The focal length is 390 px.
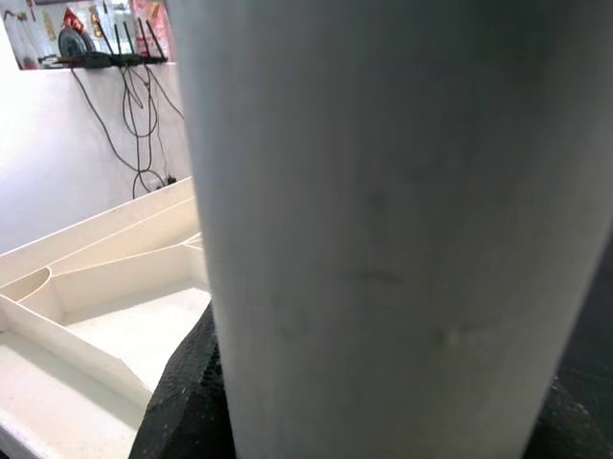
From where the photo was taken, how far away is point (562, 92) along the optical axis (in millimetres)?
40

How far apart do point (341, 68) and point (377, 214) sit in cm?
1.7

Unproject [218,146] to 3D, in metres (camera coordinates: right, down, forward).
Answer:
(-0.011, -0.011, 0.048)

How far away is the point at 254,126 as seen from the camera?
1.76 inches

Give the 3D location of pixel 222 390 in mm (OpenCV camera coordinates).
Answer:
(-14, 26, 63)

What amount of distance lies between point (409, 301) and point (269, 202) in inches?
0.85

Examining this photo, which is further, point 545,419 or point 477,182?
point 545,419

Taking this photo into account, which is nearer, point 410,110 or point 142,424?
point 410,110

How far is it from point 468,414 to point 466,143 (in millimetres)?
41

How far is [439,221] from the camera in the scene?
0.145 ft

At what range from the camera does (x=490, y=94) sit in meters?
0.039

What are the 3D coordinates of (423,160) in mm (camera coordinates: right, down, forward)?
(13, -8, 42)

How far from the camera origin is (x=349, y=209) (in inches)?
1.78

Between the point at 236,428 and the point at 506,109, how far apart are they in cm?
6.0

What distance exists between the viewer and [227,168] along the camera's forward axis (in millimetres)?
49

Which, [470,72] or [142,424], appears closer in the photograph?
[470,72]

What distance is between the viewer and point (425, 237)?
0.045m

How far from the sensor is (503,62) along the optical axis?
0.127 feet

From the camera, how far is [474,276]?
0.154ft
